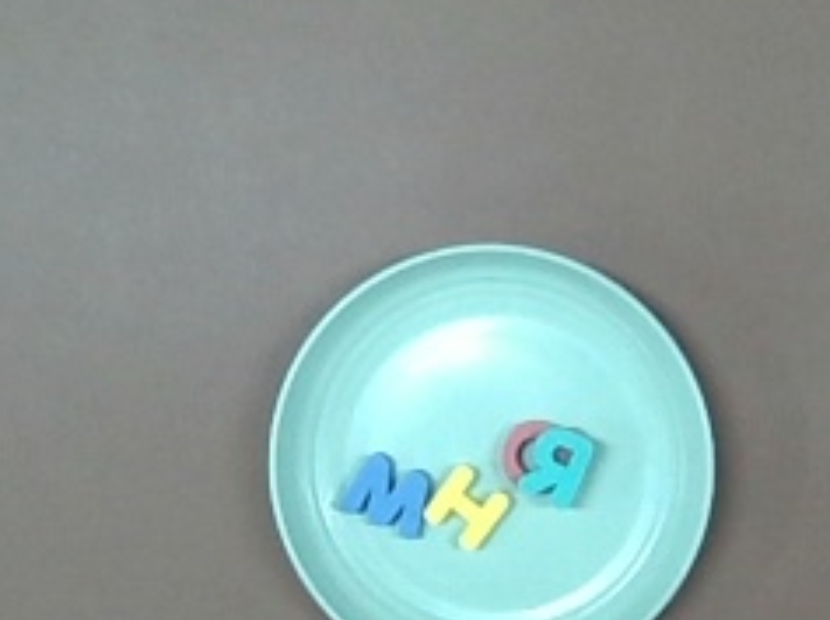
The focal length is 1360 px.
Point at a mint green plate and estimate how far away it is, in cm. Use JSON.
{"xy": [474, 341], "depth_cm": 62.1}
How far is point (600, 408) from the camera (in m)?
0.620
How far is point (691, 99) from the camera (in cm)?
61.2
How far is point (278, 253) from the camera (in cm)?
62.7
